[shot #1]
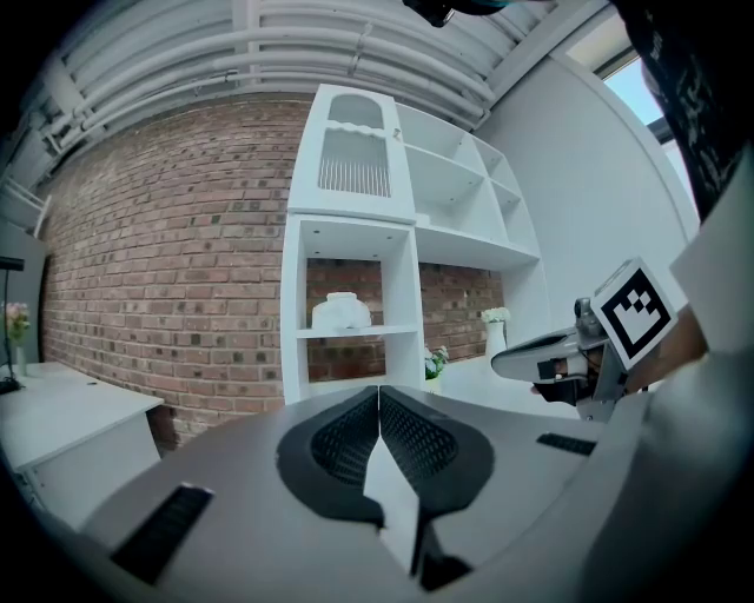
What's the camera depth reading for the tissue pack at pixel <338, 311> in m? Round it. 0.33
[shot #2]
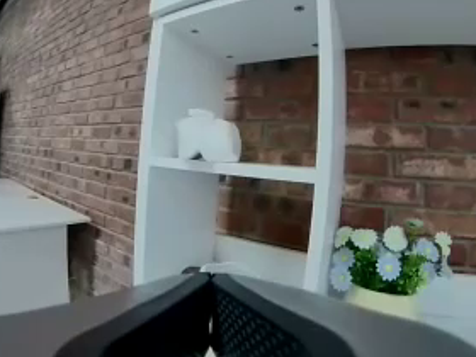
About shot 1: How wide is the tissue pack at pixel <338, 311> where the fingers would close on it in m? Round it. 0.07
